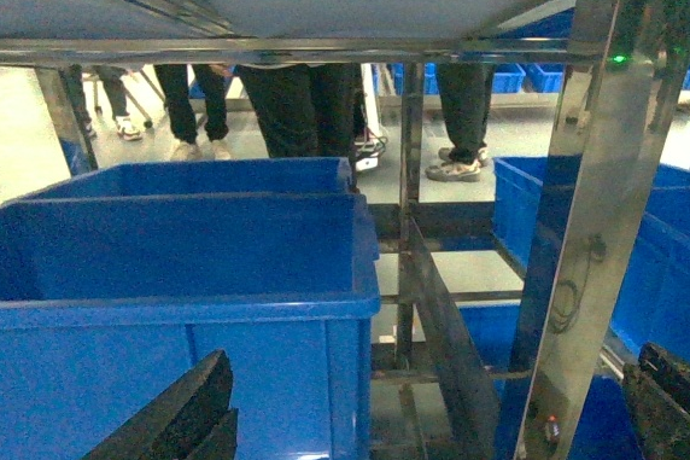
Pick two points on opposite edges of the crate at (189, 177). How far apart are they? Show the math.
True span ≈ 48.6 cm
Opposite edges: (68, 180), (349, 174)
Span in pixels = √((349 - 68)² + (180 - 174)²) = 281 px
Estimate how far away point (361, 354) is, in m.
0.38
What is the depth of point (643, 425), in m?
0.10
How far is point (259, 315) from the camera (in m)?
0.34
